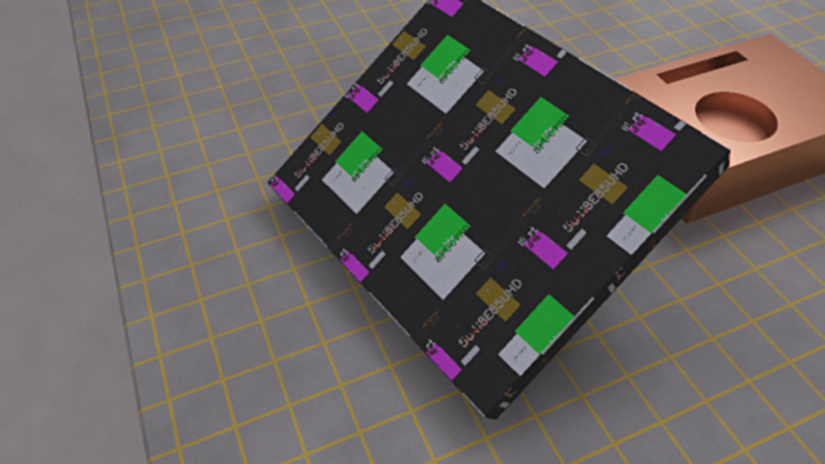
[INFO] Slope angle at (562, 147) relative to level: 31 deg
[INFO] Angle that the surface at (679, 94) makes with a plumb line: 90 deg
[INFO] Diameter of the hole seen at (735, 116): 0.04m
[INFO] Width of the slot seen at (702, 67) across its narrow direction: 0.01m
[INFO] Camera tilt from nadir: 41 deg
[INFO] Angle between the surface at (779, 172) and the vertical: 0 deg
